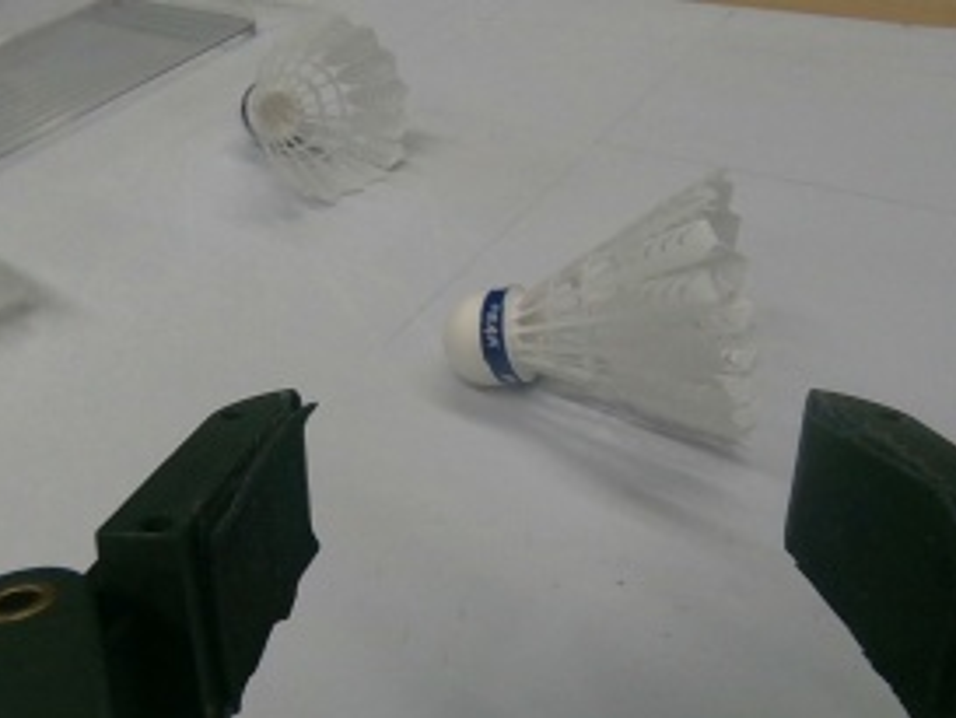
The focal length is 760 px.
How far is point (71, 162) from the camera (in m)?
0.342
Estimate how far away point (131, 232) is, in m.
0.295
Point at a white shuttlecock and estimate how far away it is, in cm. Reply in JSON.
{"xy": [323, 99], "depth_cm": 29.6}
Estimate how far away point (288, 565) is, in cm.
9.2
